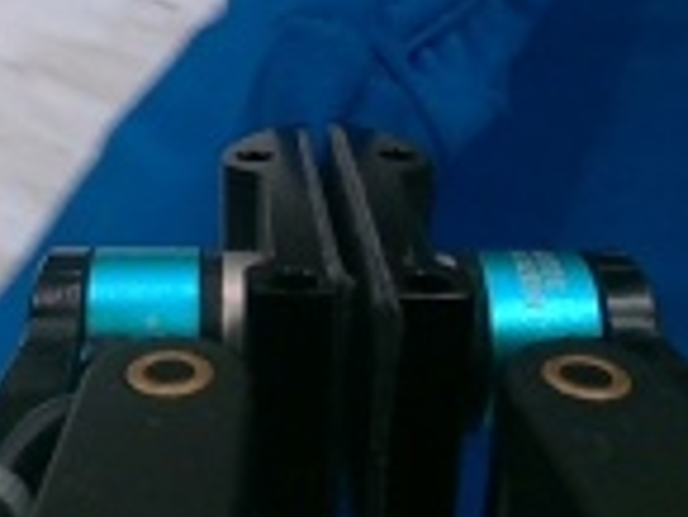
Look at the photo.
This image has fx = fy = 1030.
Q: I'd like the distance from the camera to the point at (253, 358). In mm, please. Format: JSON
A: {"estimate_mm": 86}
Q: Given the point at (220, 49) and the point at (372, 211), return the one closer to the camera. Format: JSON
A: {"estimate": "point at (372, 211)"}
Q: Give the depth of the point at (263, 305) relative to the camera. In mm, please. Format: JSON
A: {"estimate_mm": 85}
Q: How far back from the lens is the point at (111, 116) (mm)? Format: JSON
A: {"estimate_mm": 236}
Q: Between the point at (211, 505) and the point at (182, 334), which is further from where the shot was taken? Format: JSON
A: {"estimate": "point at (182, 334)"}
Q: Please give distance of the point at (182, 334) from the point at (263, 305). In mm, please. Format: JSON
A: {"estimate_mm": 9}
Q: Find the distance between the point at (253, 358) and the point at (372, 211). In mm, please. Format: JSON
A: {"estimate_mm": 20}
